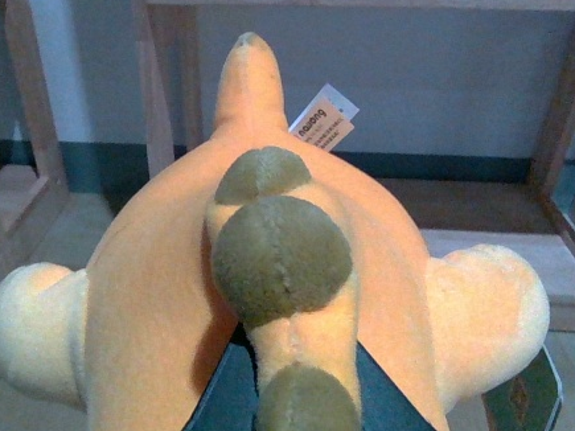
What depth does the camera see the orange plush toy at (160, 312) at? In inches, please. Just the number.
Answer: 5
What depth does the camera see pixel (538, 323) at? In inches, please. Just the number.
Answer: 7
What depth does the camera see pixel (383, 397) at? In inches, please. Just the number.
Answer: 3
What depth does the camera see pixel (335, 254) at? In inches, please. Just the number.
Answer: 3
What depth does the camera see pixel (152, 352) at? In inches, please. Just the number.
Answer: 4
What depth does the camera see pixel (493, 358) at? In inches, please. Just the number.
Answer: 7
